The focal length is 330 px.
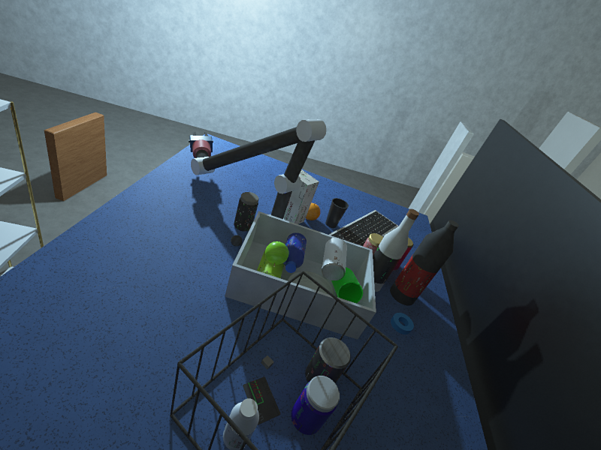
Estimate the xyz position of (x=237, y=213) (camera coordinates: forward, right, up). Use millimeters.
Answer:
(1079, -210, 39)

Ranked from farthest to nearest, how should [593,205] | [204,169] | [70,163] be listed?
[70,163] → [204,169] → [593,205]

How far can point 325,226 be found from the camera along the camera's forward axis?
50.58 inches

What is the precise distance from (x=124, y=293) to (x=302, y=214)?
64.2 cm

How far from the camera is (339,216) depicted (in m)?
1.247

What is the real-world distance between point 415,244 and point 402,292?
39.2 centimetres

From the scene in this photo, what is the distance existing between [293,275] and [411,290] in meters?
0.375

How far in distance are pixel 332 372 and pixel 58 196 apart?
82.14 inches

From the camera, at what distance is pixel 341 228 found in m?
1.280

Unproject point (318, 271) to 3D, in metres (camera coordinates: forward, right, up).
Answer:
(1.056, 0.057, -0.152)

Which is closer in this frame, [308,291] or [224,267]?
[308,291]

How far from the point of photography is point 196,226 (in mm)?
1058

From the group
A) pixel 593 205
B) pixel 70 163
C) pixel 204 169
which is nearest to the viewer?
pixel 593 205

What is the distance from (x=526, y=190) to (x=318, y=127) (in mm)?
680

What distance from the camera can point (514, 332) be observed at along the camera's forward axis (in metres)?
0.855

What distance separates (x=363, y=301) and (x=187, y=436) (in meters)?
0.532

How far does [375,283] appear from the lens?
1043 mm

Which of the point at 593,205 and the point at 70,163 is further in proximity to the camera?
the point at 70,163

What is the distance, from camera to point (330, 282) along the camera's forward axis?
1035mm

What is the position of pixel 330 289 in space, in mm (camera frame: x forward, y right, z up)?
(984, 90, -194)

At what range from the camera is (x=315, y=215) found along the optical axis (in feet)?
4.094

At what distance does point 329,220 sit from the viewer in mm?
1271
